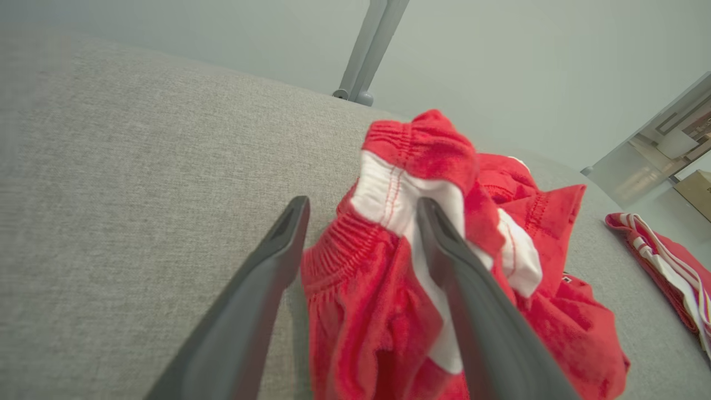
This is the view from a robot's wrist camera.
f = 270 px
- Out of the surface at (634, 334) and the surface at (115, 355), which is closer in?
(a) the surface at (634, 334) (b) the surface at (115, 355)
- b
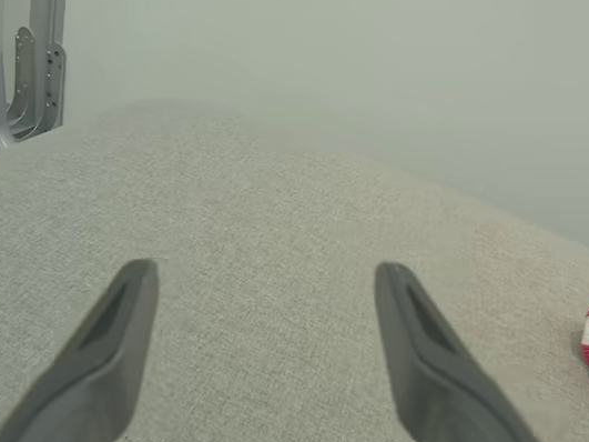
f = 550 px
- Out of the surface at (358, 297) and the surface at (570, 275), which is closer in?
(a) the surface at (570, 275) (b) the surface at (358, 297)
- b
